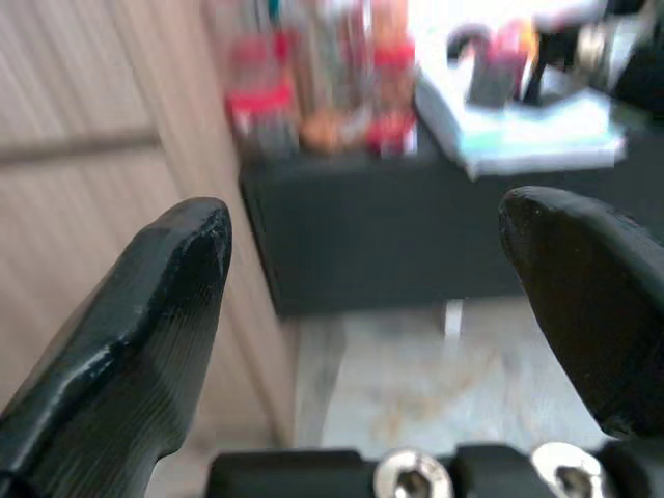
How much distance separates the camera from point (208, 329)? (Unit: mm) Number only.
82
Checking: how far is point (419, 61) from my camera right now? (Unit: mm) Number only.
819
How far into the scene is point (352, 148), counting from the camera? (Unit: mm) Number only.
721
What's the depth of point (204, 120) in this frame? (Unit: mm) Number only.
538
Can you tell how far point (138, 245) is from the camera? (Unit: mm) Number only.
69
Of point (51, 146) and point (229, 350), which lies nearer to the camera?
point (51, 146)
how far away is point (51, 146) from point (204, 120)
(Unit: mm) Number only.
172
